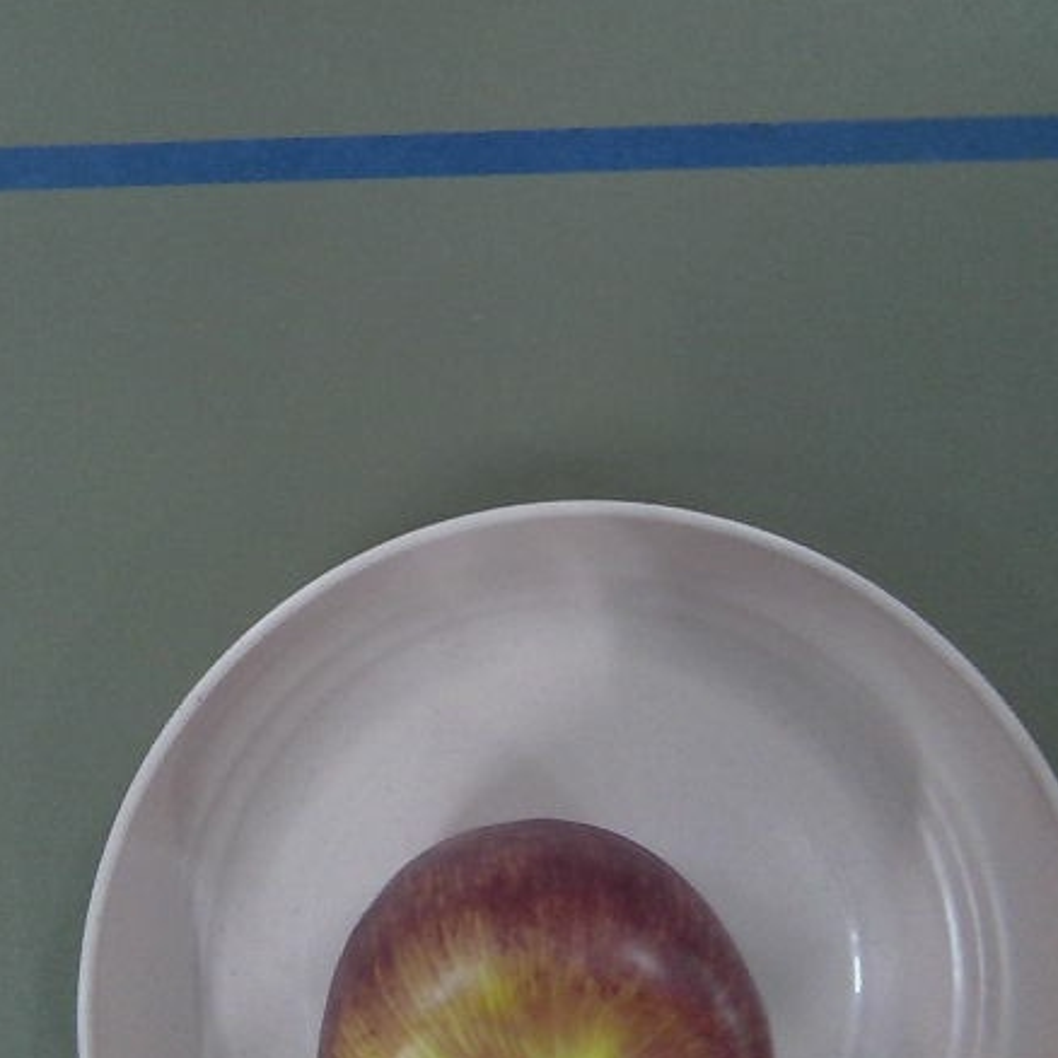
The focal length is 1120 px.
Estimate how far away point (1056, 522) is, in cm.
24.2
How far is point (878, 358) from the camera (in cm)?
24.5
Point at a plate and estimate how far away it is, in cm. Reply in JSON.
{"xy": [672, 677], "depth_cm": 23.8}
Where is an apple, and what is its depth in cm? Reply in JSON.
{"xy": [537, 967], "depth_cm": 17.1}
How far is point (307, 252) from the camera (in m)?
0.25
